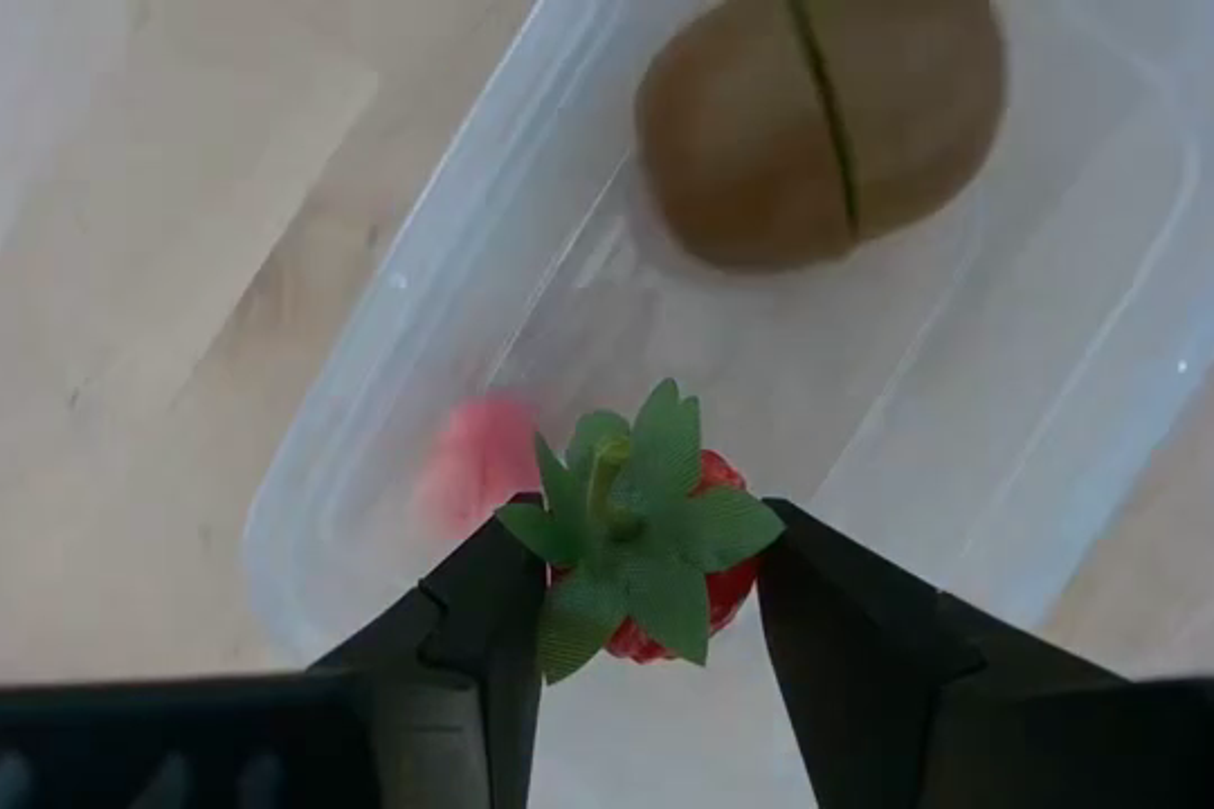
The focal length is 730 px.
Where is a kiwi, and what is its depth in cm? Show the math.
Position in the image: (819, 124)
Edge pixels: (637, 135), (994, 135)
Span in the image = 994 - 637 = 357 px
Actual span: about 6.2 cm
Distance = focal length * actual span / span in the image = 730 * 6.2 / 357 = 12.7 cm
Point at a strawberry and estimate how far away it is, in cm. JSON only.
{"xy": [648, 560], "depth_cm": 8.8}
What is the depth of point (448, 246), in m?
0.158
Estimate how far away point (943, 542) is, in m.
0.175
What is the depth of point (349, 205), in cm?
15.6
